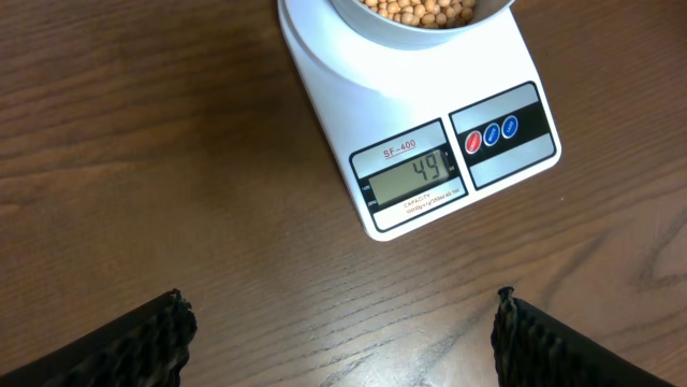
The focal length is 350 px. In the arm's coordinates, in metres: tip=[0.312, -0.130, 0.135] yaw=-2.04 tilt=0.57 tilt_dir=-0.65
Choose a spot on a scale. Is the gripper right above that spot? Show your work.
Scale: at (435, 113)
Going straight down, the gripper lands at: (319, 264)
Gap right in the image ~ 0.072 m
Gap up in the image ~ 0.101 m
Image right, in the arm's axes = (cos(yaw), sin(yaw)) = (cos(-2.04), sin(-2.04)) = (-0.452, -0.892)
Image up, in the arm's axes = (-sin(yaw), cos(yaw)) = (0.892, -0.452)
Move = gap right * image right + gap up * image up = 0.072 * (-0.452, -0.892) + 0.101 * (0.892, -0.452) = (0.058, -0.110) m
Target = tip + move = (0.312, -0.130) + (0.058, -0.110) = (0.370, -0.240) m
Distance to move = sqrt(0.058**2 + (-0.110)**2) = 0.124 m
Lined up (within 0.02 m)? 0.124 >= 0.02, so no
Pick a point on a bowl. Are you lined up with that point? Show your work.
Bowl: at (402, 37)
Going straight down, the gripper lands at: (319, 264)
Gap right in the image ~ 0.035 m
Gap up in the image ~ 0.120 m
Image right, in the arm's axes = (cos(yaw), sin(yaw)) = (cos(-2.04), sin(-2.04)) = (-0.452, -0.892)
Image up, in the arm's axes = (-sin(yaw), cos(yaw)) = (0.892, -0.452)
Move = gap right * image right + gap up * image up = 0.035 * (-0.452, -0.892) + 0.120 * (0.892, -0.452) = (0.091, -0.085) m
Target = tip + move = (0.312, -0.130) + (0.091, -0.085) = (0.403, -0.215) m
Distance to move = sqrt(0.091**2 + (-0.085)**2) = 0.125 m
Lined up (within 0.02 m)? 0.125 >= 0.02, so no
